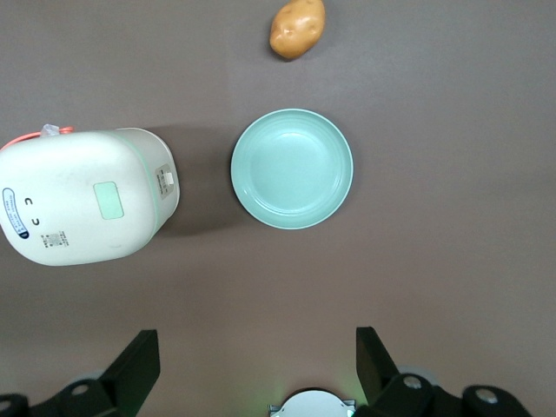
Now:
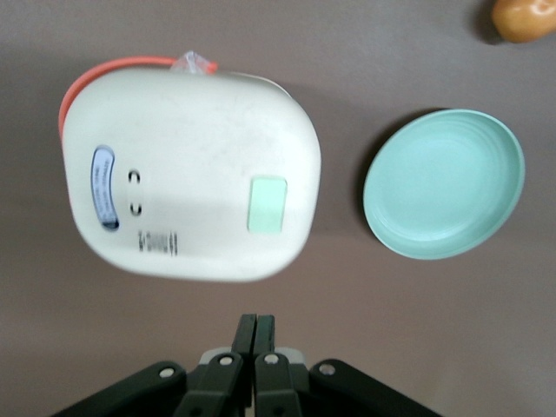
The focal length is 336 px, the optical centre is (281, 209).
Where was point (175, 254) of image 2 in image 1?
[67, 245]
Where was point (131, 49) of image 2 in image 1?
hidden
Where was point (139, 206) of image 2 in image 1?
[36, 219]
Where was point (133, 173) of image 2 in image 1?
[27, 199]
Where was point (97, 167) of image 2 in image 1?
[6, 200]
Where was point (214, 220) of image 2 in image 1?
[81, 217]
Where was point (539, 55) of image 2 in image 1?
[325, 59]
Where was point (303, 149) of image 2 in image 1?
[118, 161]
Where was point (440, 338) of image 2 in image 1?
[359, 297]
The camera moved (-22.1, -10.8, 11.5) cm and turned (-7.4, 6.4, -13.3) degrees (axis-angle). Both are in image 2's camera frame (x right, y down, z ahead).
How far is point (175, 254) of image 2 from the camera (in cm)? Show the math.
In image 1: (67, 245)
Lens distortion: small
Corrected for the turn = (67, 245) rotated by (7.4, -6.4, 13.3) degrees = (11, 144)
Shift in x = 11 - 175 = -164 px
Pixels from centre = 11 - 281 = -270 px
Depth = (focal length * move right - pixels from centre * move ahead) / shift = (336 * (-22.1) - (-270) * 11.5) / (-164) = (-7425.6 - (-3105)) / (-164) = -4320.6 / (-164) = 26.3 cm
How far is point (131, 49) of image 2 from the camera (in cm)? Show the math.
In image 1: hidden, so can't triangulate
Depth by eye: about 36.4 cm
